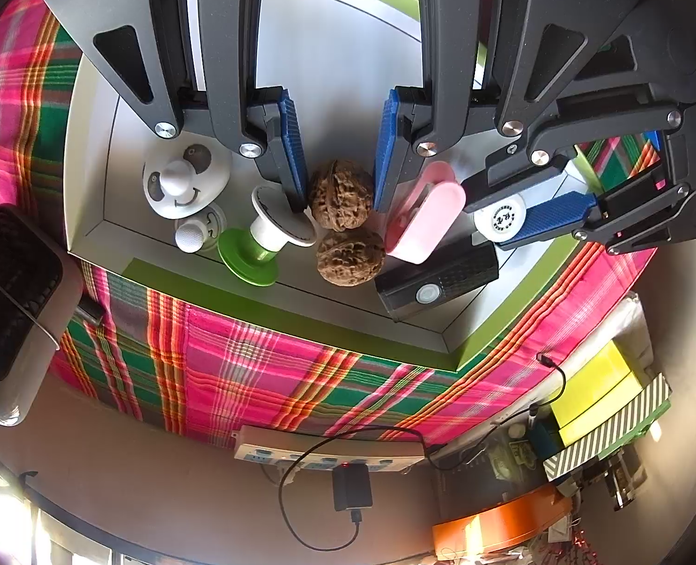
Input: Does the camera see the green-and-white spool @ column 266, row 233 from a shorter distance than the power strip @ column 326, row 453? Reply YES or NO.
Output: YES
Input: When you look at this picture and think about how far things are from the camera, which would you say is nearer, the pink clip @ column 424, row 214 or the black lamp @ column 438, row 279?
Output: pink clip
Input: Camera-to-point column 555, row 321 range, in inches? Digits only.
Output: 8.3
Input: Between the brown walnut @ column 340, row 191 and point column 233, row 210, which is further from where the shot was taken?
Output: point column 233, row 210
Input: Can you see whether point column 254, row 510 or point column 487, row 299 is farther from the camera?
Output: point column 254, row 510
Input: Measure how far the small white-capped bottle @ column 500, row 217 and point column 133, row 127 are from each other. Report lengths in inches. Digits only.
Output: 7.0
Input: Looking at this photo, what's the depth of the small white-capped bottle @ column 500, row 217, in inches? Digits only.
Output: 4.5
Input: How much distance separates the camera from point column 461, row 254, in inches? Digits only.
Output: 5.1
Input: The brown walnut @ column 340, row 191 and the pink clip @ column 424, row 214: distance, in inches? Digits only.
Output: 1.4
